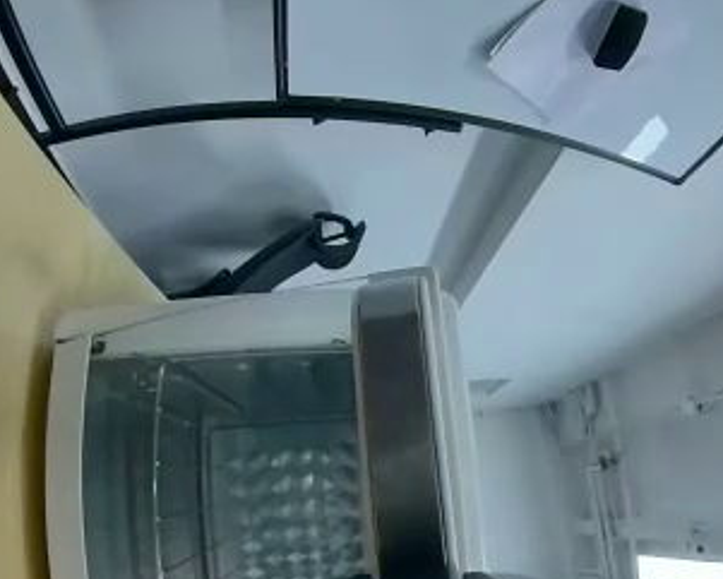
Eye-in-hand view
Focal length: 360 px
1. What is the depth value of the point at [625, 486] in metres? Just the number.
1.87
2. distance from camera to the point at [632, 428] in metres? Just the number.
2.01
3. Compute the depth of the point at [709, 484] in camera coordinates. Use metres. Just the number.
1.42
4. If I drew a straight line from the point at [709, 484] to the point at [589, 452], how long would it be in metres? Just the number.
1.00
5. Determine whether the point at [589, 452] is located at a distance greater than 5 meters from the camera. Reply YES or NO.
NO
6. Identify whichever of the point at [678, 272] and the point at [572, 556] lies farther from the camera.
point at [572, 556]
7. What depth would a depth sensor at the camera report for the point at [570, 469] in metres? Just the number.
2.72
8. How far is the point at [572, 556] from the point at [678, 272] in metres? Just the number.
2.76
